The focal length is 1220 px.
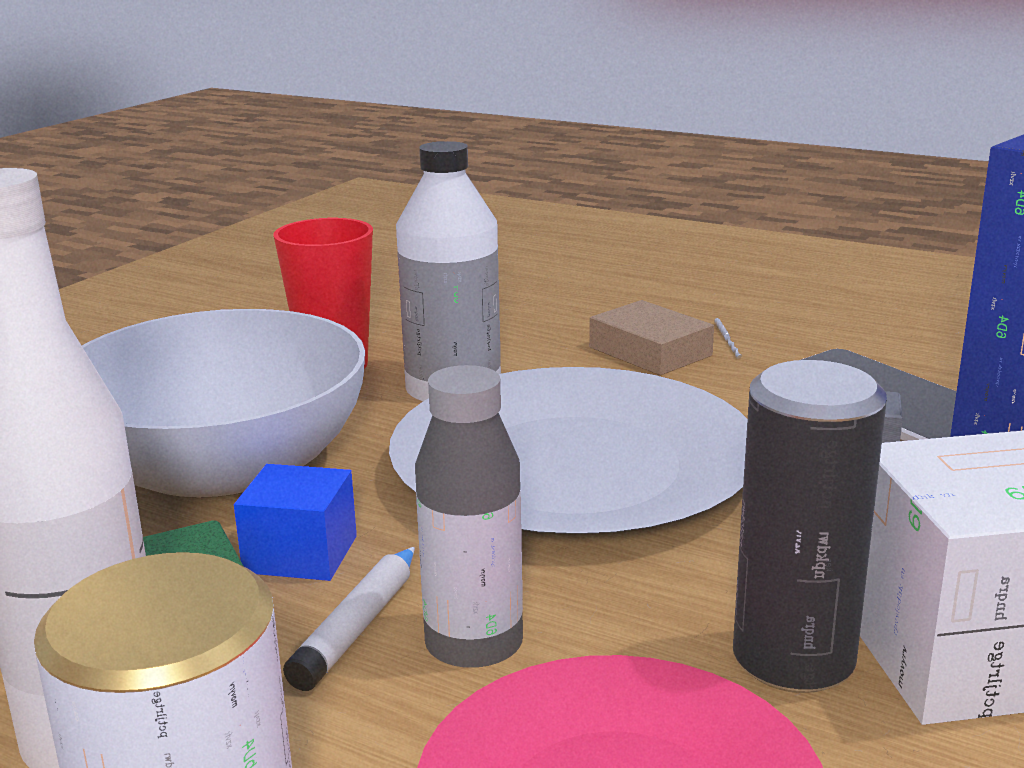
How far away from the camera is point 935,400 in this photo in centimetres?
76.5

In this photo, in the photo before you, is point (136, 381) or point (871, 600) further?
point (136, 381)

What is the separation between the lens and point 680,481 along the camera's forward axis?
679 millimetres

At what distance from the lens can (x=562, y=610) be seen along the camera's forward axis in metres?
0.576

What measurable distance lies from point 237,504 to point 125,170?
4.606m

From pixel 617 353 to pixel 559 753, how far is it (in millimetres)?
416

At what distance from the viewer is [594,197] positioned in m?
4.370

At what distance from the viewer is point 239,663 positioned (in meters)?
0.373

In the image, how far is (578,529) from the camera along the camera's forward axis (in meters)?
0.608

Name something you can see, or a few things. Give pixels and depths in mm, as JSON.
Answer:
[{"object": "bottle", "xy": [469, 522], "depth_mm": 507}, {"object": "cup", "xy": [328, 270], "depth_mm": 798}]

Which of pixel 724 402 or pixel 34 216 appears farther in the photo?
pixel 724 402

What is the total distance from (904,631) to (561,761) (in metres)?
0.153

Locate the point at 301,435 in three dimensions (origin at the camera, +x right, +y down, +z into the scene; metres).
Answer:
(-0.112, 0.027, 0.647)

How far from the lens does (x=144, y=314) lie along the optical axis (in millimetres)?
960

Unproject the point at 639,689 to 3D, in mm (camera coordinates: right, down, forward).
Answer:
(52, 126, 501)

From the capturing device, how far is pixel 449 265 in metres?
0.755

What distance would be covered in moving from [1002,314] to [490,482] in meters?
0.280

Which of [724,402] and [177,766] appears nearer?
[177,766]
